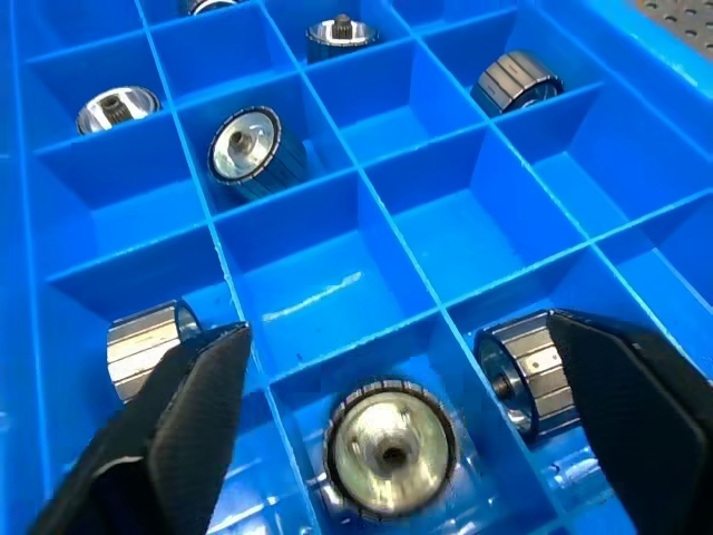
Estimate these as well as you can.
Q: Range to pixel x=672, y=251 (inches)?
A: 6.4 in
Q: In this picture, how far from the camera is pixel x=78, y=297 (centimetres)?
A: 14.1 cm
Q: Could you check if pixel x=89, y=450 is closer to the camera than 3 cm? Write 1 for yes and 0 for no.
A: 0
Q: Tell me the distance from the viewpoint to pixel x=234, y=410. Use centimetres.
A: 8.8 cm
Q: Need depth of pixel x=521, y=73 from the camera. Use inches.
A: 6.9 in
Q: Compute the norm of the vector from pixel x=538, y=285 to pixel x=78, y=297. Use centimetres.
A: 15.1 cm
